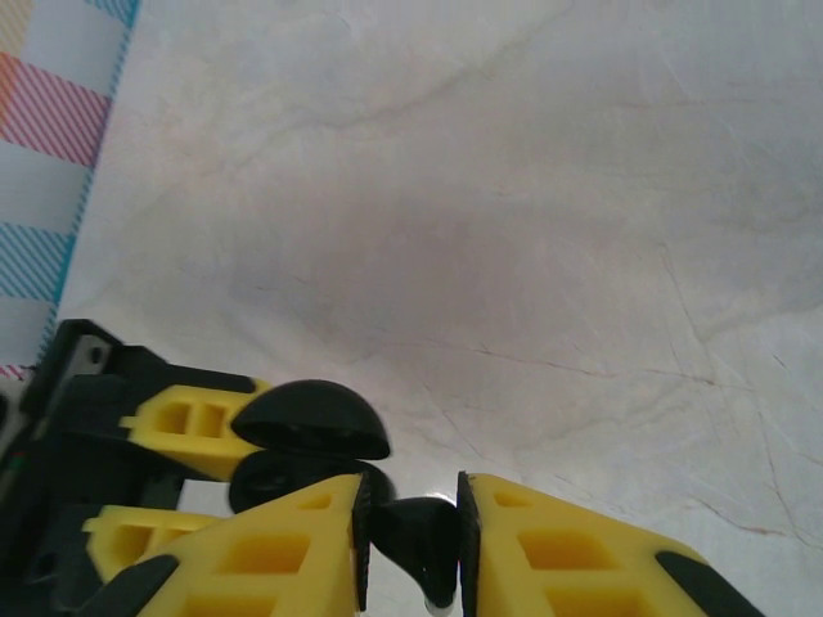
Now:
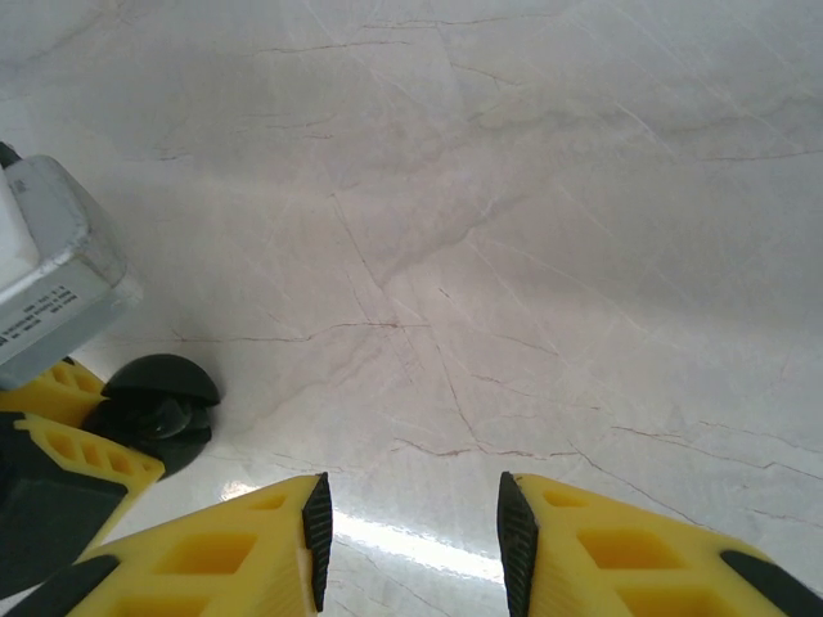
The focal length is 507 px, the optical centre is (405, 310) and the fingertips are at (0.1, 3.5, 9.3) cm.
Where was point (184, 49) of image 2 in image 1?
[536, 102]
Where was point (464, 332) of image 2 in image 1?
[798, 407]
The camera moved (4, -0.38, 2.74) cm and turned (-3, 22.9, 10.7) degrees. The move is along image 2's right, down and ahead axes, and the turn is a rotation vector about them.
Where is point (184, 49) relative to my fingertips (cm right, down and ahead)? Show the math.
In image 1: (536, 102)
Lens distortion: small
With the camera's turn undone = (536, 102) rotated by (3, -22.9, -10.7) degrees = (288, 70)
Shift in x = 288 − 184 = 104 px
Pixels from centre = 288 − 405 = -117 px
Depth = (focal length × move right − pixels from centre × move ahead) / shift = (507 × 4 − (-117) × 2.74) / 104 = (2028 − (-320.58)) / 104 = 2348.58 / 104 = 22.6 cm
Right of the camera ≈ -10.0 cm
Down from the camera ≈ -11.8 cm
From the fingertips = (right, down, depth) − fingertips = (-10.0, -11.8, 22.6) − (0.1, 3.5, 9.3) = (-10.1, -15.3, 13.3) cm
Between the fingers? no
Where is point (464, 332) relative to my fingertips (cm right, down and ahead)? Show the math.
In image 1: (798, 407)
Lens distortion: small
With the camera's turn undone = (798, 407) rotated by (3, -22.9, -10.7) degrees = (546, 321)
Shift in x = 546 − 464 = 82 px
Pixels from centre = 546 − 405 = 141 px
Depth = (focal length × move right − pixels from centre × move ahead) / shift = (507 × 4 − 141 × 2.74) / 82 = (2028 − 386.34) / 82 = 1641.66 / 82 = 20.0 cm
Right of the camera = (x − centre x) × depth / focal length = (464 − 405) × 20.0 / 507 = 2.3 cm
Down from the camera = (y − centre y) × depth / focal length = (332 − 310) × 20.0 / 507 = 0.9 cm
From the fingertips = (right, down, depth) − fingertips = (2.3, 0.9, 20.0) − (0.1, 3.5, 9.3) = (2.2, -2.6, 10.7) cm
Between the fingers? no
